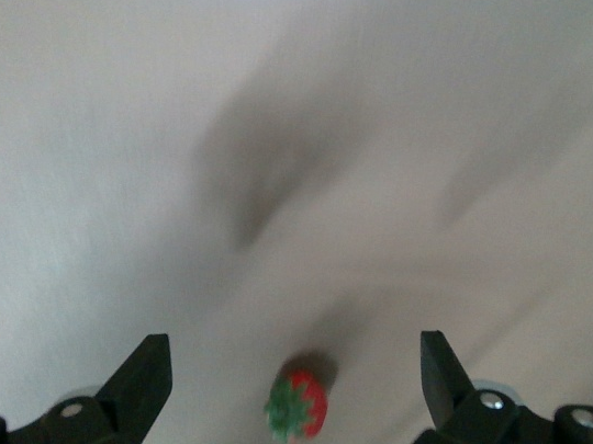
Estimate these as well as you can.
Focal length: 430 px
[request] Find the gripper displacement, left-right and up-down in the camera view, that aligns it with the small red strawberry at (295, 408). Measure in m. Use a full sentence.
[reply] To center the small red strawberry at (295, 408) on the tool axis, the gripper moves 0.004 metres to the left and 0.068 metres down.
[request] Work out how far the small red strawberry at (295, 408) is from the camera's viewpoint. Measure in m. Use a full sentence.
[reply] From where the picture was taken, the small red strawberry at (295, 408) is about 0.226 metres away.
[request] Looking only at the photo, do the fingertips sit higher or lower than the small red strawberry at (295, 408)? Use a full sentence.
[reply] The fingertips are higher in the photo.
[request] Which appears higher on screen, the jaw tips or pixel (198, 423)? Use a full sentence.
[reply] In the picture, the jaw tips appear higher than pixel (198, 423).
